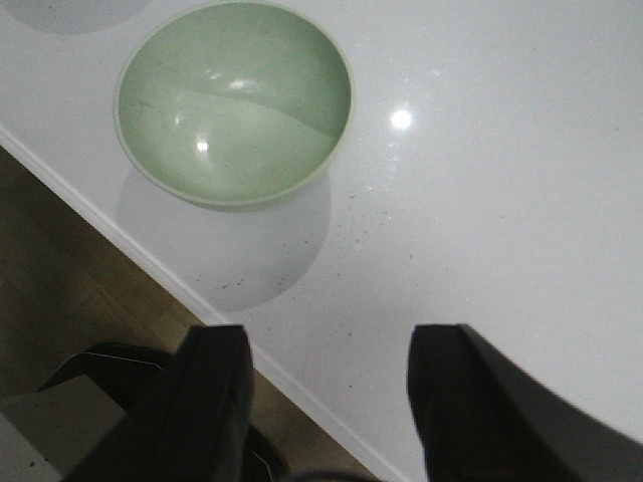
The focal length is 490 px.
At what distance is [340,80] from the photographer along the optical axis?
287 millimetres

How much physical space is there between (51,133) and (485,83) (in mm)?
301

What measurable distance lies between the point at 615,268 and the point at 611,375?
0.213ft

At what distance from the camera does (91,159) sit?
12.97 inches

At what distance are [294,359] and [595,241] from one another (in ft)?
0.66

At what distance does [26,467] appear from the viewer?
60.3 cm

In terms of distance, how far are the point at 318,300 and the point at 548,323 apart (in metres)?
0.14

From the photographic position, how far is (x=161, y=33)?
0.940ft

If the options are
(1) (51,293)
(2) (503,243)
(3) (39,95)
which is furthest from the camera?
(1) (51,293)

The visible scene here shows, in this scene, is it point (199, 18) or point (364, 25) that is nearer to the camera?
point (199, 18)

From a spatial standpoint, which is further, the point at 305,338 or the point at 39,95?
the point at 39,95

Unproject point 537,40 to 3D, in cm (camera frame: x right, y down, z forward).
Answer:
(16.1, -13.9, 36.7)

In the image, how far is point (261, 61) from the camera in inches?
12.53

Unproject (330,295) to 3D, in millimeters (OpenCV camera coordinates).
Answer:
(7, 40, 301)

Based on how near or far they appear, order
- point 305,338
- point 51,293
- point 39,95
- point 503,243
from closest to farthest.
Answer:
1. point 305,338
2. point 503,243
3. point 39,95
4. point 51,293

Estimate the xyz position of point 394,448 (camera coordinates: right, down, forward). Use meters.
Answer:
(0.042, 0.120, 0.273)

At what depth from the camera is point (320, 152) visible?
0.964ft

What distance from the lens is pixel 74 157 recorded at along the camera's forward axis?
0.33 meters

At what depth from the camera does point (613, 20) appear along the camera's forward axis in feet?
1.23

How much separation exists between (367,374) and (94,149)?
0.23 m

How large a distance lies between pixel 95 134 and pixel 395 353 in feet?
0.80

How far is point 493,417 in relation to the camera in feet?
0.27

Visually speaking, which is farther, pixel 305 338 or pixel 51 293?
pixel 51 293
